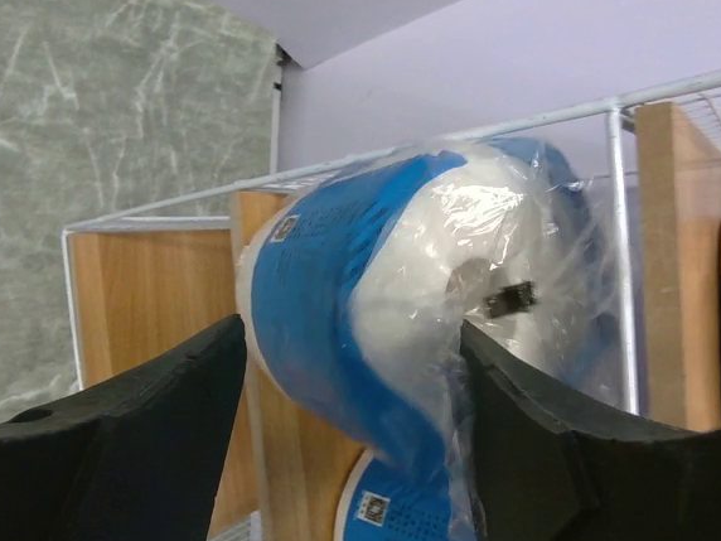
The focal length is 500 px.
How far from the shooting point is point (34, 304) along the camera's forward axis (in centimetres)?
37.9

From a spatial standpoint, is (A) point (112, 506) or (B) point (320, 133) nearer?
(A) point (112, 506)

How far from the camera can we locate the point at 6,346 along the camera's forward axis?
36.4 centimetres

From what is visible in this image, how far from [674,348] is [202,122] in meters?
0.467

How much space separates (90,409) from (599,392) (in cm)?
13.7

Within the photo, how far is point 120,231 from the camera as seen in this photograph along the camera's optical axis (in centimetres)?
41.6

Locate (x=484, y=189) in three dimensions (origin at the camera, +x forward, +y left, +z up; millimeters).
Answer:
(136, -34, 22)

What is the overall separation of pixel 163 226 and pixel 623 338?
0.403 m

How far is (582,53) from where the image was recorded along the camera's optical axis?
384 mm

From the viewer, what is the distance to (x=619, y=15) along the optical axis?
367 millimetres

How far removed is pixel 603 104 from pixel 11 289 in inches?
16.02

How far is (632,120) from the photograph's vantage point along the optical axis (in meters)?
0.131

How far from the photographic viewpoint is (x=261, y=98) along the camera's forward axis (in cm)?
54.7

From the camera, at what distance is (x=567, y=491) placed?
2.36 inches

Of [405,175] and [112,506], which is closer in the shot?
[112,506]

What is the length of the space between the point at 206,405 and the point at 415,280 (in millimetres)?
59

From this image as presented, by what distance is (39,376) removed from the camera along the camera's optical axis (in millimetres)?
380

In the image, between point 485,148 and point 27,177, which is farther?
point 27,177

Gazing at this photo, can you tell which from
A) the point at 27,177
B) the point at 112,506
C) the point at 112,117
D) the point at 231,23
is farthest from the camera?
the point at 231,23

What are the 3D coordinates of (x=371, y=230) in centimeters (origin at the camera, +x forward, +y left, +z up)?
(13.1, -0.3, 1.1)

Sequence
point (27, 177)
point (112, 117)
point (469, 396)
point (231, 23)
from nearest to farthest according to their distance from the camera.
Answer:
point (469, 396) → point (27, 177) → point (112, 117) → point (231, 23)

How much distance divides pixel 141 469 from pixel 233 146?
47.5 cm

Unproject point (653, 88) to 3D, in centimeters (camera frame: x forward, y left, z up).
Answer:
(12.4, -7.5, 4.6)
